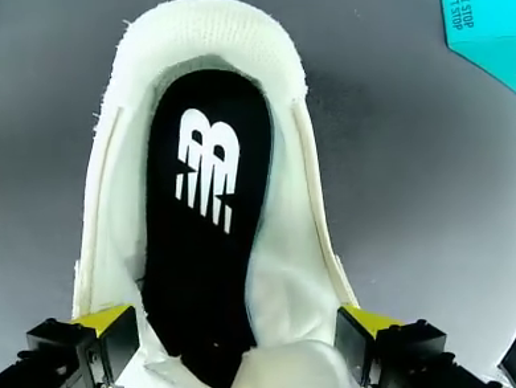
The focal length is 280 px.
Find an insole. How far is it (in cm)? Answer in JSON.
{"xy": [212, 127], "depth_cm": 12.3}
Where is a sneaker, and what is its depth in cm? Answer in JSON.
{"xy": [207, 233], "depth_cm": 13.5}
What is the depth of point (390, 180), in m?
0.19
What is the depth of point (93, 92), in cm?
14.6
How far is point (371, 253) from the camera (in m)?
0.21
